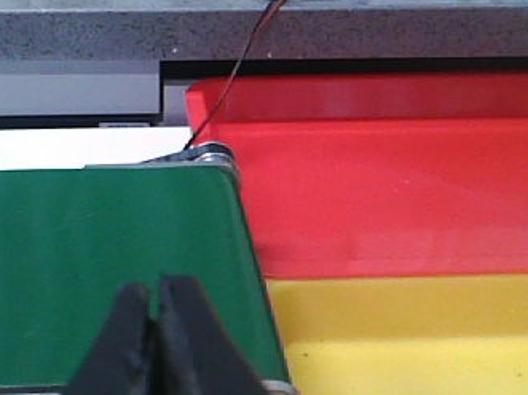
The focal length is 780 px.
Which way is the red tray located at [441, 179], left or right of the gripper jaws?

Right.

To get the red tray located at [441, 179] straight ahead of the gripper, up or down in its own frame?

Down.

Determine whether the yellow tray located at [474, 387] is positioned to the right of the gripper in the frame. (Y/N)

Y.

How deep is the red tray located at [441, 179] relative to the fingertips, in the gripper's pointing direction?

14.4 inches.

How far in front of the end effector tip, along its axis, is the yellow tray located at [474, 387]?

7.1 inches.

